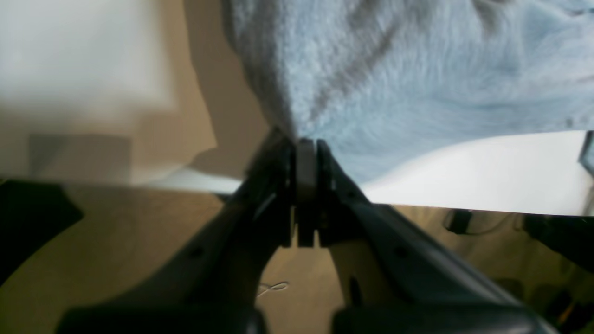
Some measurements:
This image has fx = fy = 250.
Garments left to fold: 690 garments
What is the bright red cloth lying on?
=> The cloth is greyish blue, not red; it's on a white surface.
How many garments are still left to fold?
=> 690 garments
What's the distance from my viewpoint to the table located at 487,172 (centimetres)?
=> 23 cm.
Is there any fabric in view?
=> Yes, a piece of fabric is in view.
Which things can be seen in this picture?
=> Bluish cloth, white tabletop, dark gripper, brown floor, dark cables.
